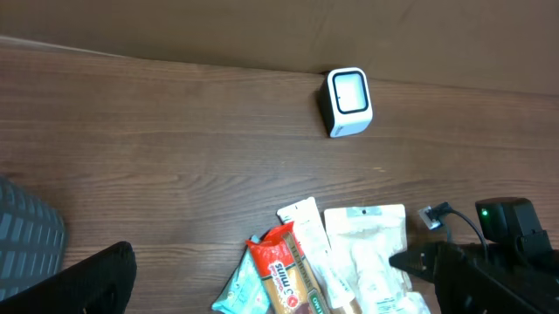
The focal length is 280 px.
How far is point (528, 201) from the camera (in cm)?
42.2
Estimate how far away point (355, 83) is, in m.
0.58
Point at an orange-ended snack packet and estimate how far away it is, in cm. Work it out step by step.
Pixel: (278, 255)
Edges: (264, 285), (309, 267)
Size in pixels = sqrt((309 - 264)**2 + (285 - 267)**2) = 48 px
Real size ~ 8.0 cm
Depth = focal length * real size / size in pixels = 280 * 8.0 / 48 = 46.7 cm
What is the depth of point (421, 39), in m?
0.58
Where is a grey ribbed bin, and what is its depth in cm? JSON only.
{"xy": [31, 225], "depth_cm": 35.2}
